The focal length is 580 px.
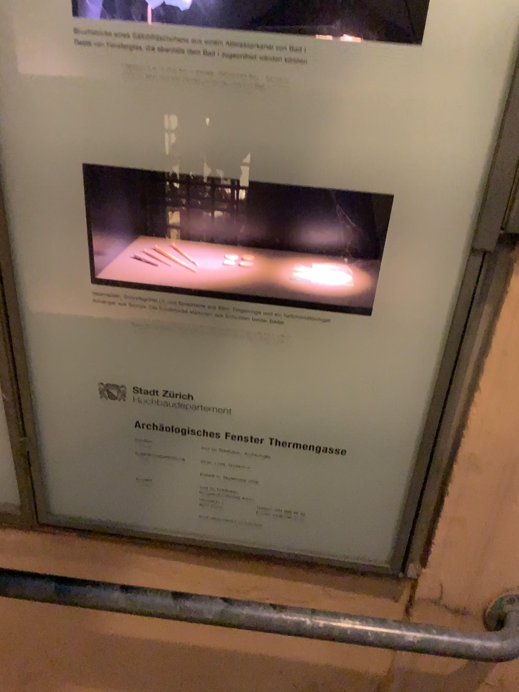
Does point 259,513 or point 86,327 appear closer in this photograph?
point 86,327

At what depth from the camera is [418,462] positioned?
0.81 m

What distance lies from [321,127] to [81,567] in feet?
2.67

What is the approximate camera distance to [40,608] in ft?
3.51

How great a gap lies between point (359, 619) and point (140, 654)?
0.45 meters

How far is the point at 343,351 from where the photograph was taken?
2.49 ft

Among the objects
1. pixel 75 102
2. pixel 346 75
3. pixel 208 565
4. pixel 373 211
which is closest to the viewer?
pixel 346 75

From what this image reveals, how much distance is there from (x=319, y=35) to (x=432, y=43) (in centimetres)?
13

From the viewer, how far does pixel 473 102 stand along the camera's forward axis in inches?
23.7

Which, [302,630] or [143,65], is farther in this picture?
[302,630]

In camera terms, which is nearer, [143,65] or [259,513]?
[143,65]

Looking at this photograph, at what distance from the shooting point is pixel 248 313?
75 cm

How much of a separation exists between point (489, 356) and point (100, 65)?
0.58m

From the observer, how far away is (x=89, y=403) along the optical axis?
84 centimetres

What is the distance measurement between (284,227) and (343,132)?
0.30 m

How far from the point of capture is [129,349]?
0.79 m

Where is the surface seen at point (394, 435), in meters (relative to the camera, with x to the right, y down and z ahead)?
(0.19, 0.14, 0.81)

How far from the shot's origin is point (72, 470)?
2.98 feet

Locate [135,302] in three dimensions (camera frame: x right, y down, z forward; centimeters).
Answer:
(-16, -5, 76)

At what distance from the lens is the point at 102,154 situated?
2.20 ft

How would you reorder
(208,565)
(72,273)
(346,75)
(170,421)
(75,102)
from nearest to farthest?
(346,75) → (75,102) → (72,273) → (170,421) → (208,565)

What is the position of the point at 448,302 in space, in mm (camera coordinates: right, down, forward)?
(233, -44, 705)

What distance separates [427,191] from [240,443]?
433 mm
